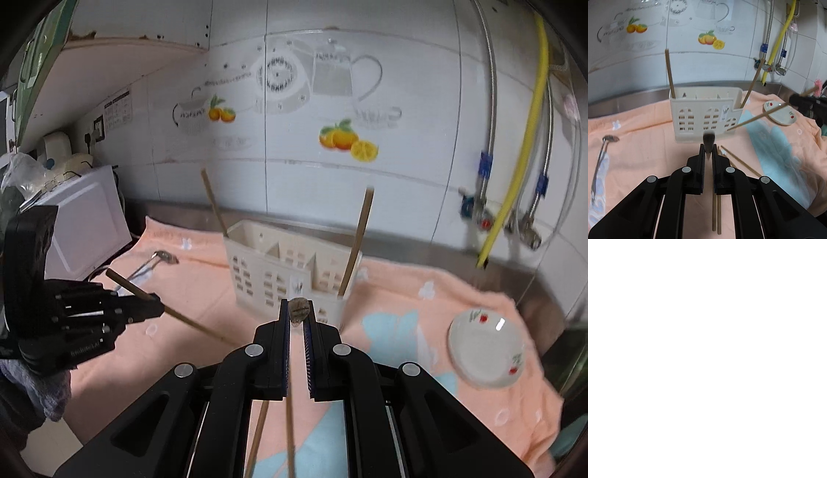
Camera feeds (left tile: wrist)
Guess how far point 322,158 is from the lens.
36.3 cm
The metal spoon at 162,257 is how far from the camera?
46.0 cm
Tell me the distance from the camera to the cream plastic utensil caddy at 290,268.
27.3 cm
Is point 184,204 nearer to the camera than point 305,82, or the other way round?
Point 305,82
I wonder if point 416,410 is further away from the camera than point 278,148. Yes or no?
No
Give me the depth of point 370,231.
40.1 cm
What's the 3D distance the metal spoon at 162,257 to the cream plastic utensil caddy at 290,268?
35.3 cm
